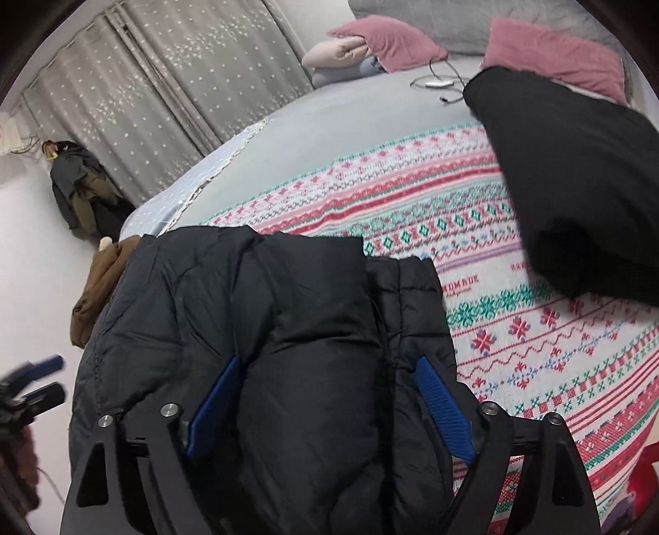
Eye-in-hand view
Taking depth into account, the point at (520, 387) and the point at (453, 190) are 0.206 meters apart.
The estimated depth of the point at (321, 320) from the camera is 0.119 meters.
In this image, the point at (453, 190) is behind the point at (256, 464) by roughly 0.152 meters.
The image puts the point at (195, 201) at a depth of 0.606 meters.
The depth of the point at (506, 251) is 0.172 meters.
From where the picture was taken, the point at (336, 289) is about 0.128 meters away.
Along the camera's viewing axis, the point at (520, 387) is 0.114 meters out.
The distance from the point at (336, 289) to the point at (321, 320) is 0.019 meters.
